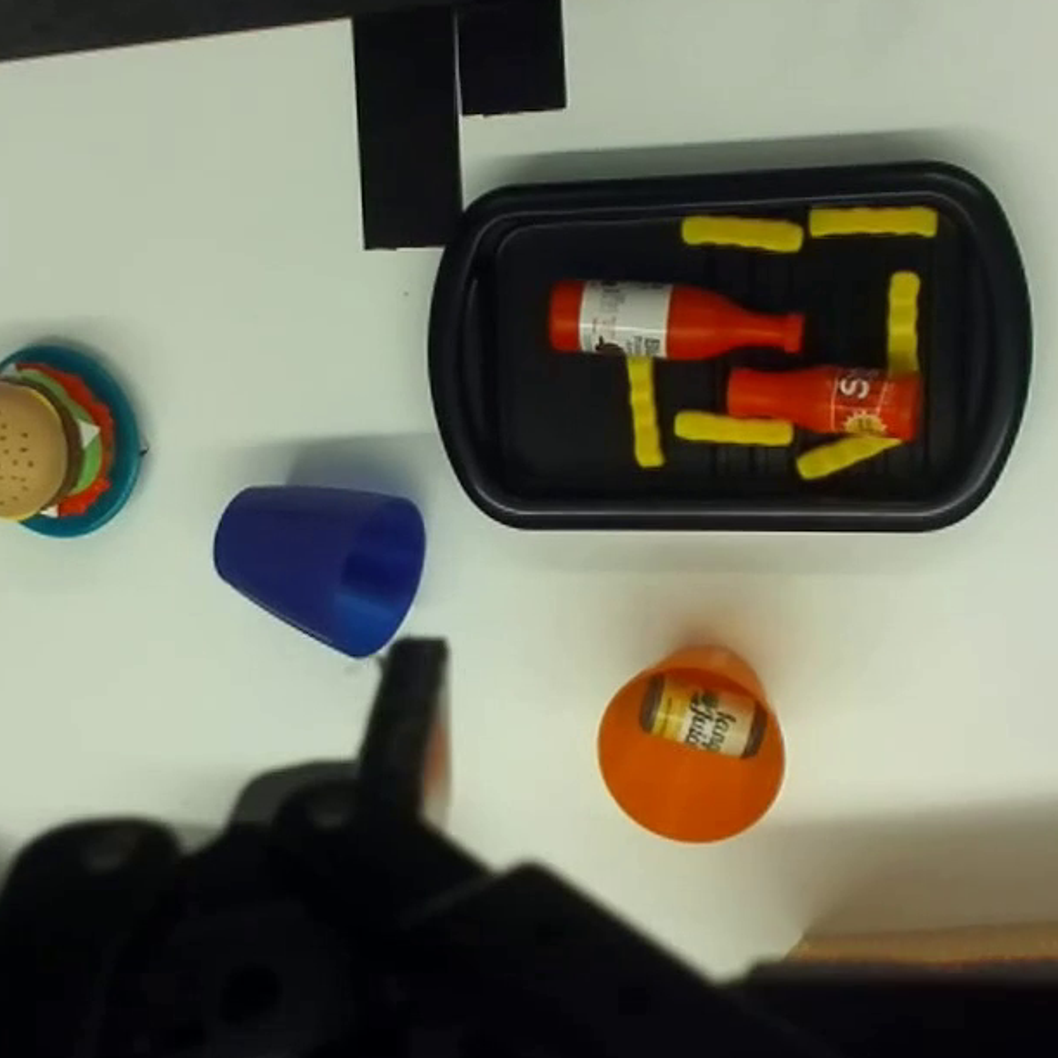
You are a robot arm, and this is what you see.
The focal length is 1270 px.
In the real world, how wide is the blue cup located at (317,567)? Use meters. It's about 0.068 m across.
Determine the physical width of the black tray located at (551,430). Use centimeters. 15.3 cm, roughly.
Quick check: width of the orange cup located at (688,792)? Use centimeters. Something like 7.9 cm.
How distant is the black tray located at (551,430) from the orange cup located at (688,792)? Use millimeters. I get 178 mm.
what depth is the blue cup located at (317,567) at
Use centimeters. I'd estimate 56.6 cm.
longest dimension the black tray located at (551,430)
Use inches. Looks like 10.2 in.
